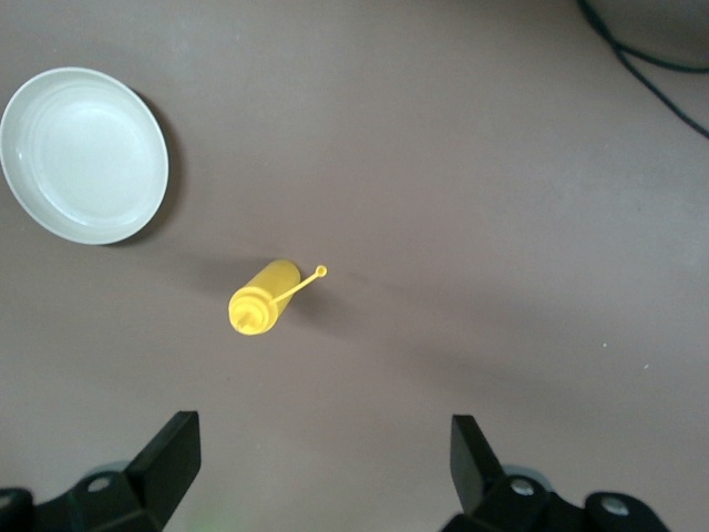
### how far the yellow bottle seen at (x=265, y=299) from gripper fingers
258mm

